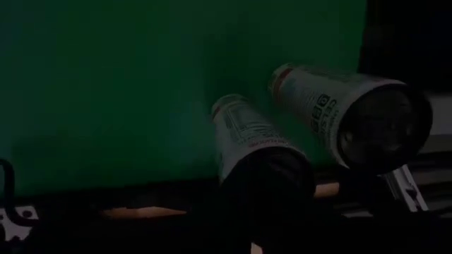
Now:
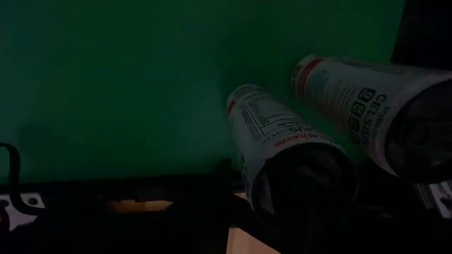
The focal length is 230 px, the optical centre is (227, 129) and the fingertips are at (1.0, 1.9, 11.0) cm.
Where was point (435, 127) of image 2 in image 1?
[376, 125]
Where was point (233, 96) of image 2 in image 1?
[218, 103]
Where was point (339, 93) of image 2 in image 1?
[303, 99]
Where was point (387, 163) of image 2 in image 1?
[341, 157]
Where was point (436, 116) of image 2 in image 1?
[377, 116]
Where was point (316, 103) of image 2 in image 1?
[288, 108]
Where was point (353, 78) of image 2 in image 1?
[314, 86]
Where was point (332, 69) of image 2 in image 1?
[299, 78]
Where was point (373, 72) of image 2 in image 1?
[328, 80]
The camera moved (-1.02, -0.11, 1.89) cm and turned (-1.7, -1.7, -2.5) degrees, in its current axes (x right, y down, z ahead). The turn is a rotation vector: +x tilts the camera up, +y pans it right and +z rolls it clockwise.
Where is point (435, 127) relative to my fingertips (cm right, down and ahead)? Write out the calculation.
Same point in image 1: (376, 125)
Lens distortion: small
With the camera's turn undone = (376, 125) rotated by (1.7, 1.7, 2.5) degrees = (386, 125)
Shift in x = 386 − 435 = -49 px
Pixels from centre = 386 − 227 = 159 px
Depth = (focal length × move right − pixels from centre × move ahead) / shift = (230 × (-1.02) − 159 × 1.89) / (-49) = (-234.6 − 300.51) / (-49) = -535.11 / (-49) = 10.9 cm
Right of the camera = (x − centre x) × depth / focal length = (435 − 227) × 10.9 / 230 = 9.9 cm
Down from the camera = (y − centre y) × depth / focal length = (127 − 129) × 10.9 / 230 = -0.1 cm
Offset = (right, down, depth) − fingertips = (9.9, -0.1, 10.9) − (1.0, 1.9, 11.0) = (8.9, -2.0, -0.1) cm
Between the fingers? no
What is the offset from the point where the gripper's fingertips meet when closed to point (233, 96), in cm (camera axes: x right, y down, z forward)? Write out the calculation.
Same point in image 1: (218, 103)
Lens distortion: small
With the camera's turn undone = (218, 103) rotated by (1.7, 1.7, 2.5) degrees = (226, 96)
Shift in x = 226 − 233 = -7 px, too small to triangulate
Estimated depth ≈ 23.2 cm
Right of the camera = (x − centre x) × depth / focal length = (233 − 227) × 23.2 / 230 = 0.6 cm
Down from the camera = (y − centre y) × depth / focal length = (96 − 129) × 23.2 / 230 = -3.3 cm
Offset = (right, down, depth) − fingertips = (0.6, -3.3, 23.2) − (1.0, 1.9, 11.0) = (-0.4, -5.2, 12.2) cm
Between the fingers? no
